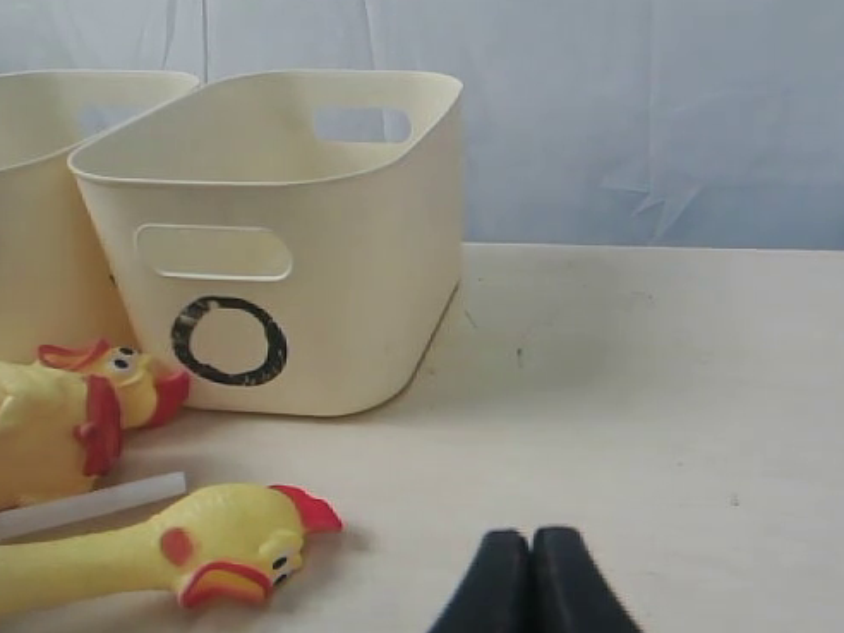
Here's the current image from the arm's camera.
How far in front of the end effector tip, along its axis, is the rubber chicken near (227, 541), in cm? approximately 20.2 cm
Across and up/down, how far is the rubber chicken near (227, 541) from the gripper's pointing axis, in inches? 4.8 in left; 4.7 in down
